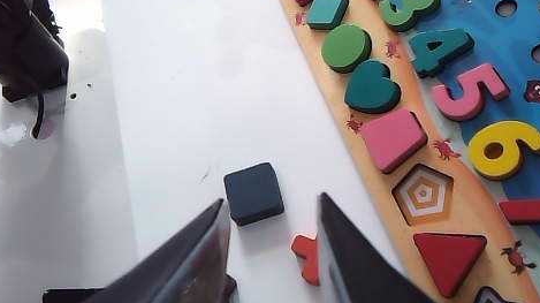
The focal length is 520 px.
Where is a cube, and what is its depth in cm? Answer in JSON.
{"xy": [252, 192], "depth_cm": 32.7}
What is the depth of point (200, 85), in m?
0.393
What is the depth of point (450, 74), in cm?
31.8
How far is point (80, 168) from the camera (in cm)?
42.4
